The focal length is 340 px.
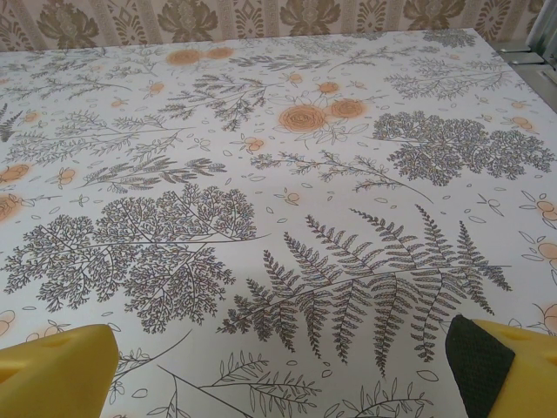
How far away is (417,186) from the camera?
9.34 inches

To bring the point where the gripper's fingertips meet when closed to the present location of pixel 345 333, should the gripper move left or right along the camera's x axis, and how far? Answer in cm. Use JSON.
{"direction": "right", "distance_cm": 3.2}

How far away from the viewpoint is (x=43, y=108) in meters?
0.324

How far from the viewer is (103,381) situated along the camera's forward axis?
86mm

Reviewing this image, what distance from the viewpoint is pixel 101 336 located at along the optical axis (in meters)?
0.086

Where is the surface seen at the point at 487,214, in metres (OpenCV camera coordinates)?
(0.134, 0.004, 0.219)

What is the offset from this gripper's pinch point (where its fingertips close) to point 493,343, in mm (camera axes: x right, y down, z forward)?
(47, -5, -17)

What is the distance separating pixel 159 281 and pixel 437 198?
0.186m

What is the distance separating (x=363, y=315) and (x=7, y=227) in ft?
0.780

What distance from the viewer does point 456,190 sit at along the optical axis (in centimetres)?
23.4

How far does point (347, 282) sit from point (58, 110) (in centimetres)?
31.3

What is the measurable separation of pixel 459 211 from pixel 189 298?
178 mm

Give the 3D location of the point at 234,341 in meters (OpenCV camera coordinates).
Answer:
(-0.024, 0.067, 0.171)

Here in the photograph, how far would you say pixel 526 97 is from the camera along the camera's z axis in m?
0.304

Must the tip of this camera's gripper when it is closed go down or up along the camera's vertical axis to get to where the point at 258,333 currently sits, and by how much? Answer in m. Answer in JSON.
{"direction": "down", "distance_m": 0.028}

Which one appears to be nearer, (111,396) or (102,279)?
(111,396)

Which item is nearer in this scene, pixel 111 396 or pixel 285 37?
pixel 111 396

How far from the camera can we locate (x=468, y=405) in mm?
86

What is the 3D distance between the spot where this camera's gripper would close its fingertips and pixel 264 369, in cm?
8.1

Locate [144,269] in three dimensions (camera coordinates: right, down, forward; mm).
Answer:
(-81, 36, 201)

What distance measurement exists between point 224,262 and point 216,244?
15 mm

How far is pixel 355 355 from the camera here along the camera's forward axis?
0.165 metres

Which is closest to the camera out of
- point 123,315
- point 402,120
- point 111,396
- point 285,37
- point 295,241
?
point 111,396

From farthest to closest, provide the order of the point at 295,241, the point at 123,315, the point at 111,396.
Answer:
the point at 295,241 → the point at 123,315 → the point at 111,396

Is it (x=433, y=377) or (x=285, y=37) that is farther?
(x=285, y=37)

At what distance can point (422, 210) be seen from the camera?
0.732ft

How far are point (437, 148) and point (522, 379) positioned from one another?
224 millimetres
